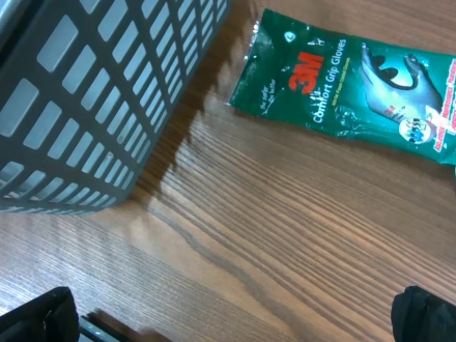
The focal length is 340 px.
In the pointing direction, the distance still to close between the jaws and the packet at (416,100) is 12.1 inches.
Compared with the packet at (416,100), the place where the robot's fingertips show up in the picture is lower.
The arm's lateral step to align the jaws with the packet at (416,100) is 7.7 inches right.
